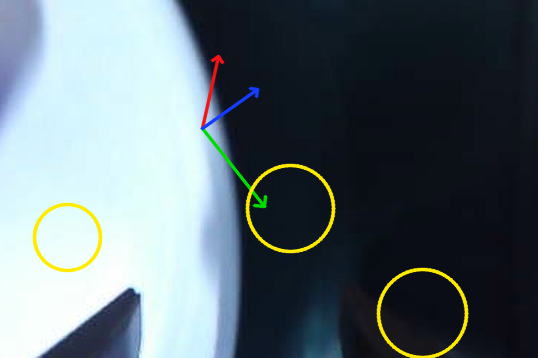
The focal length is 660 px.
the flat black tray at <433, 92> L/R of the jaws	right
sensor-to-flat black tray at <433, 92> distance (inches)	5
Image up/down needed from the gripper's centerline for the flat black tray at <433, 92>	up
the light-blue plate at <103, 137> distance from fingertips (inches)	2
